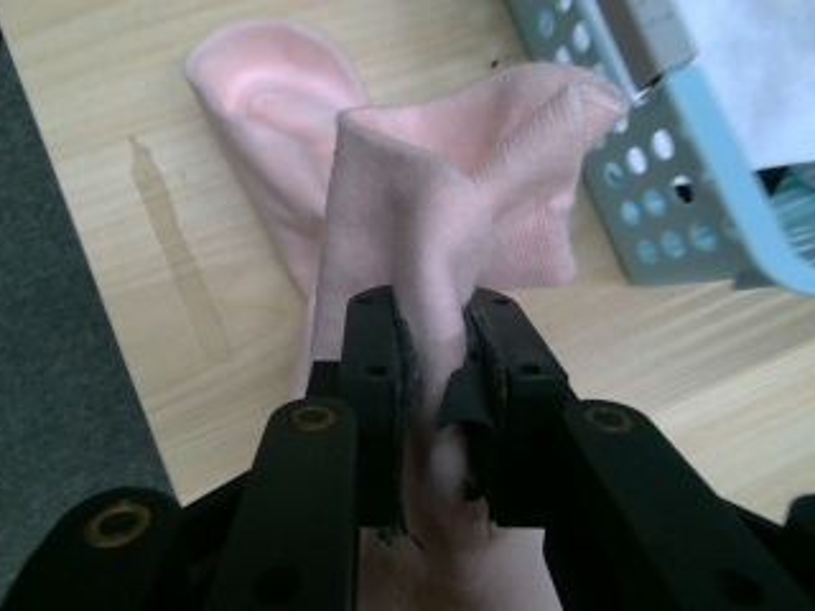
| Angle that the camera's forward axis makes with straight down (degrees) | 9 |
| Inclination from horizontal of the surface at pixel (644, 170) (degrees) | 86 |
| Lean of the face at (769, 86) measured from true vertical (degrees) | 85 |
